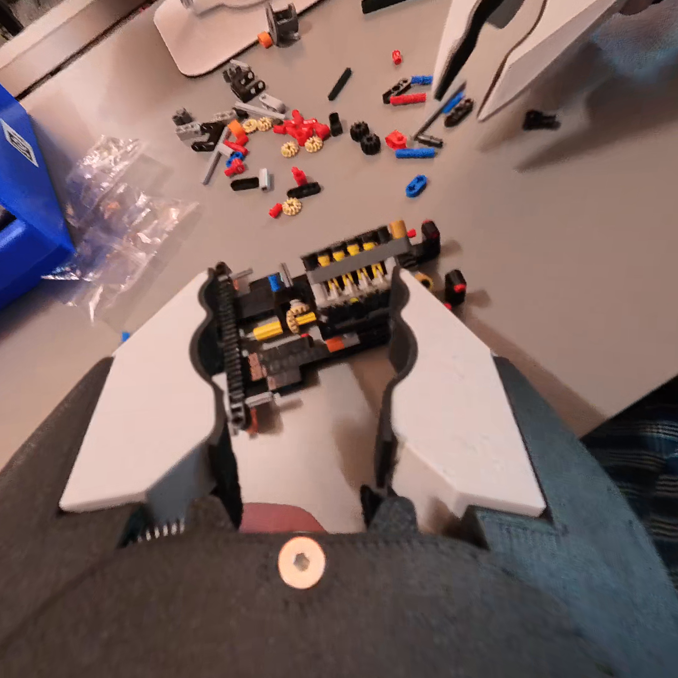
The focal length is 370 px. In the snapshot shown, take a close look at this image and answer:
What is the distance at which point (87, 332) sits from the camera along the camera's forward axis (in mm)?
246

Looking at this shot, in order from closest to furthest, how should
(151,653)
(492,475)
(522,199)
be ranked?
(151,653) < (492,475) < (522,199)

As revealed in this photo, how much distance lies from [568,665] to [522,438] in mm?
35

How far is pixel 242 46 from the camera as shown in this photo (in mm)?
307

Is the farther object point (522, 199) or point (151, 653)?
point (522, 199)

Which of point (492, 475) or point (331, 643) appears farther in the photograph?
point (492, 475)

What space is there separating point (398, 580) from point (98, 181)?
13.71 inches

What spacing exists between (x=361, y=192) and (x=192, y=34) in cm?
28.6

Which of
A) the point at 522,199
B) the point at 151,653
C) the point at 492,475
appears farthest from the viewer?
the point at 522,199

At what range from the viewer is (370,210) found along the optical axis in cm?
22.7

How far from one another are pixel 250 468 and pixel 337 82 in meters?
0.274

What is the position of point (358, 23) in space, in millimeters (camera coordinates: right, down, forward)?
(15, -264, 286)

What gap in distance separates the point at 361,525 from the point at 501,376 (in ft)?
0.388

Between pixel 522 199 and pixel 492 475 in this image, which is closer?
pixel 492 475

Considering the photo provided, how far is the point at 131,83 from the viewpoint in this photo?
1.103 feet

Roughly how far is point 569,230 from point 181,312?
195mm

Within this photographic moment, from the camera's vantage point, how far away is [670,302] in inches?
6.99

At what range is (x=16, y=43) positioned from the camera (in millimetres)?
435

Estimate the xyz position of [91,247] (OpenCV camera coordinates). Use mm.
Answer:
(-196, -73, 264)

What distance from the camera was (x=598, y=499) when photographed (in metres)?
0.067

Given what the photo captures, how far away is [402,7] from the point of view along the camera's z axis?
0.279 m

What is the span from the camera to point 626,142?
8.06 inches

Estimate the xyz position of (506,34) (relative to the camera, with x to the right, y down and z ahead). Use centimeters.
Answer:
(11.4, -21.1, 24.7)
